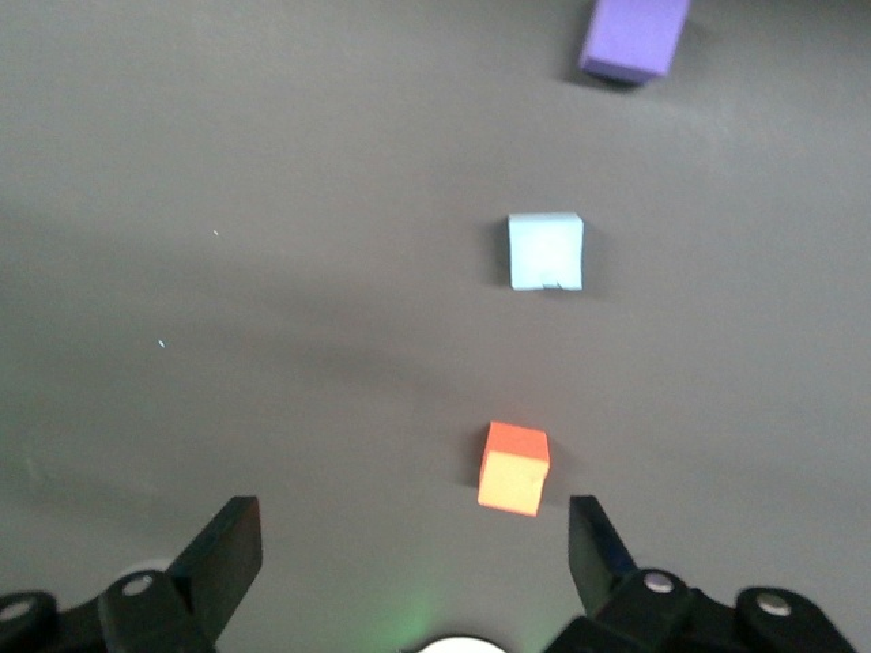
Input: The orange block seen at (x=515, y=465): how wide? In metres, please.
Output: 0.063 m
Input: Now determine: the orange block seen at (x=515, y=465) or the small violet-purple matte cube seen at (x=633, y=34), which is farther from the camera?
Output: the orange block
